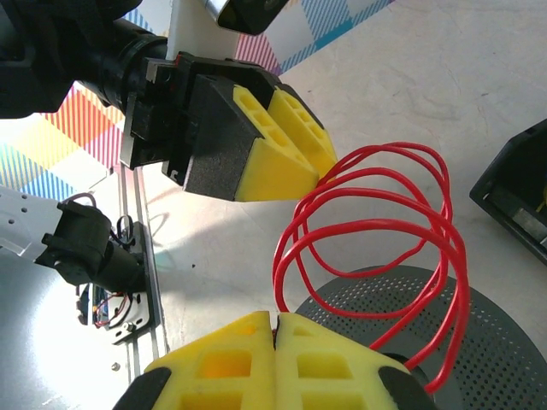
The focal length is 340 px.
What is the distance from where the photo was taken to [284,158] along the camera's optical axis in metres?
0.16

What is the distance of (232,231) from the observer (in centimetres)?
48.5

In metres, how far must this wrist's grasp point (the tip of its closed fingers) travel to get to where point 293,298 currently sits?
0.30

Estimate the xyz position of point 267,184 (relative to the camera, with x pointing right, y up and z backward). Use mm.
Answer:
(-1, 11, -163)

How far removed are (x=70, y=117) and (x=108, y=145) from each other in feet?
0.29

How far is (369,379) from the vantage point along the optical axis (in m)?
0.06

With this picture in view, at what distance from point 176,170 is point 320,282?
247 millimetres

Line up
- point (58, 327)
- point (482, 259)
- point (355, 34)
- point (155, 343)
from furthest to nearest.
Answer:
point (355, 34), point (58, 327), point (155, 343), point (482, 259)

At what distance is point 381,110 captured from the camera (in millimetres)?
492

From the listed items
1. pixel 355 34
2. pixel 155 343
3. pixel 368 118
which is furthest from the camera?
pixel 355 34

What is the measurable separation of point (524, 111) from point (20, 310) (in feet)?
2.71

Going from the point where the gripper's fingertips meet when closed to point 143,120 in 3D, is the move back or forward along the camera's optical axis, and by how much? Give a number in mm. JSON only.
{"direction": "forward", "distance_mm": 76}

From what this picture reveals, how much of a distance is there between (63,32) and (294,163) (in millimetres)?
167

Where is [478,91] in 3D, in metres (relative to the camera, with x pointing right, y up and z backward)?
(0.274, 0.150, -0.437)

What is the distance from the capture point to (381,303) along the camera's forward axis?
27.8 cm

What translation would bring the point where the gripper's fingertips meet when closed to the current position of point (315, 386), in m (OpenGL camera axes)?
(0.007, 0.003, 0.034)

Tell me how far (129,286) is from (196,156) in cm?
37.8

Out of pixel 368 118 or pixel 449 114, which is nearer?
pixel 449 114

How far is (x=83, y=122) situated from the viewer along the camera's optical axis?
0.65 meters

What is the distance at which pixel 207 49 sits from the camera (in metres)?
0.19

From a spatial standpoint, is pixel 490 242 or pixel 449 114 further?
pixel 449 114

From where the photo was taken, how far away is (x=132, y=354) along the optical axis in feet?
1.44

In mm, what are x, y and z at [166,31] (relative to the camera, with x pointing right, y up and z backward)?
(-184, 312, -593)

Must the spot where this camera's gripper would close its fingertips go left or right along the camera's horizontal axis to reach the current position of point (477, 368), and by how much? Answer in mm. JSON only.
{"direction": "right", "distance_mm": 140}

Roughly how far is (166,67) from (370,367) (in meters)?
0.16

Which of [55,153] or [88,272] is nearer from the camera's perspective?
[88,272]

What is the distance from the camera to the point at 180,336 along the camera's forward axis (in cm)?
42.3
